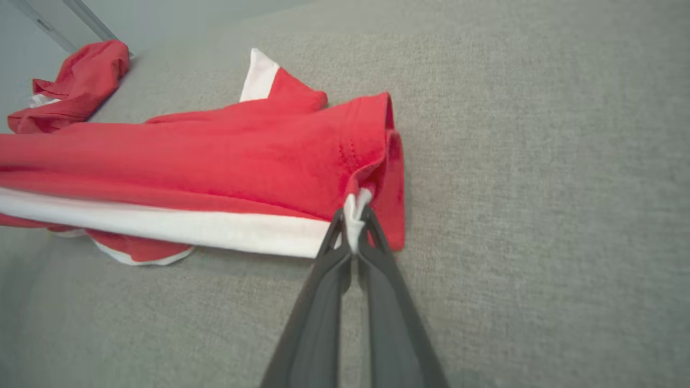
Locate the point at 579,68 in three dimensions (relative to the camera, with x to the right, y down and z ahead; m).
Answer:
(0.134, -0.070, 0.144)

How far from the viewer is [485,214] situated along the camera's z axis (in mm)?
119

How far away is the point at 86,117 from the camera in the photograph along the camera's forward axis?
34.0 cm

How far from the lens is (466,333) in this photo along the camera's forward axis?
0.102 m

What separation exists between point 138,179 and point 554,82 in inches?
9.37

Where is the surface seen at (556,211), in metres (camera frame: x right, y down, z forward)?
(0.092, 0.008, 0.111)

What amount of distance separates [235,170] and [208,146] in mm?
25

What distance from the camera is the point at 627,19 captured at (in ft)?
0.506

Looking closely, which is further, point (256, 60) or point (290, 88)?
point (256, 60)

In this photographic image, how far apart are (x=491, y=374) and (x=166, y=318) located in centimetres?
16.6

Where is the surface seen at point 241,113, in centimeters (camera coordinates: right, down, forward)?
(-6.8, -5.3, 17.6)

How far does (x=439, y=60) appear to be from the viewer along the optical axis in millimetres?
178

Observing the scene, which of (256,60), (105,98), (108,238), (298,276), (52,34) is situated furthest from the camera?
(52,34)

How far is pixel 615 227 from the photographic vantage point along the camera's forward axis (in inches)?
4.03

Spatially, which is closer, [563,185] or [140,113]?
[563,185]

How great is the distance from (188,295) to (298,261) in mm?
71

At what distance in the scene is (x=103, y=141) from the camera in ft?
0.520

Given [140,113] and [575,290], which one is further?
[140,113]

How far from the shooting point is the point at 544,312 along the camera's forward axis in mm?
97

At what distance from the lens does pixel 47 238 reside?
23.4 cm

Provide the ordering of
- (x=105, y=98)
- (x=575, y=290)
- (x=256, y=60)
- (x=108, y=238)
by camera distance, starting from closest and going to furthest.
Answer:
(x=575, y=290) < (x=108, y=238) < (x=256, y=60) < (x=105, y=98)

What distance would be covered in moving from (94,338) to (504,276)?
245mm

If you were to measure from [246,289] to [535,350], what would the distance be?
0.426 ft
